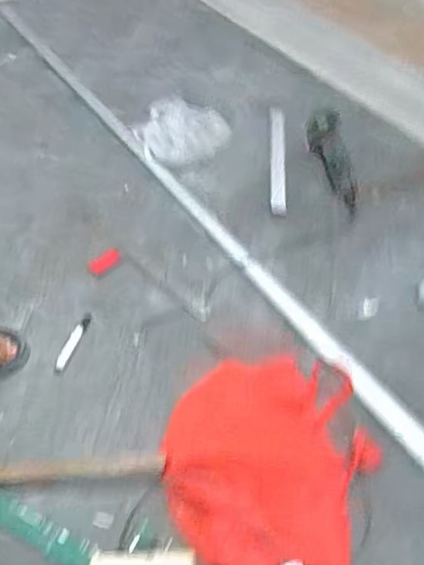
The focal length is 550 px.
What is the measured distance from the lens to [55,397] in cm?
110.7

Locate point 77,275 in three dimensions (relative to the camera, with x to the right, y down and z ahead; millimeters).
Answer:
(-321, -16, 1353)

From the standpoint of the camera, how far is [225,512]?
889 mm

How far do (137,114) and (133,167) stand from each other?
0.199m

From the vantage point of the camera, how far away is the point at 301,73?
2.012 metres

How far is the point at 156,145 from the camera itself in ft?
5.278

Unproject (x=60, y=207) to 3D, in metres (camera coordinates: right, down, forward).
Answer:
(-0.416, -0.209, 1.554)

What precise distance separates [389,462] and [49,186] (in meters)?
1.165

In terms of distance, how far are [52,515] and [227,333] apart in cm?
48.0

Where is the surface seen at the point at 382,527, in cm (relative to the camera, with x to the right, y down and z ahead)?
(30.3, 43.4, 95.0)

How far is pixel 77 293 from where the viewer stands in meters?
1.296

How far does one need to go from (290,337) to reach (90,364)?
0.428 meters

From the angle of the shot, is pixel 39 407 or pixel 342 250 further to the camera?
pixel 342 250

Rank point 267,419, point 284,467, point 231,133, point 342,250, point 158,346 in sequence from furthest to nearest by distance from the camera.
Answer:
1. point 231,133
2. point 342,250
3. point 158,346
4. point 267,419
5. point 284,467

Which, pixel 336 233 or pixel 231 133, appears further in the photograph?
pixel 231 133

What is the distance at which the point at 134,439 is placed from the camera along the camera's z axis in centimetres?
100.5

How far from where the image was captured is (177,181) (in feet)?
5.019

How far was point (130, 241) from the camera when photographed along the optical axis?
4.638 feet

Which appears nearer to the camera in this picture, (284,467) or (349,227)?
(284,467)

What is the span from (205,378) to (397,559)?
1.545 ft

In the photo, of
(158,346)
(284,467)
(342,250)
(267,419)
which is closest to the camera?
(284,467)

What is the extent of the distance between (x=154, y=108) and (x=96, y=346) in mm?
799

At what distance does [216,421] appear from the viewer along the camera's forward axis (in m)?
0.989
